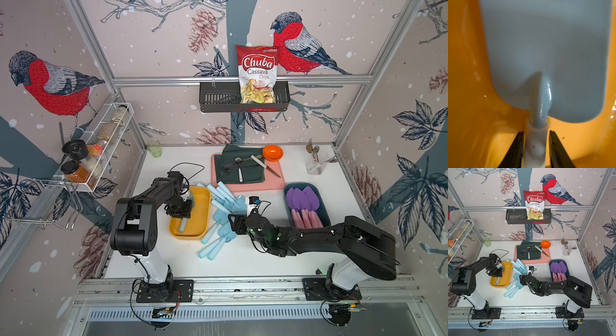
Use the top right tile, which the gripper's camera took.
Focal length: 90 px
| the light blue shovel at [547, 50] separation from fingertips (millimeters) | 77 |
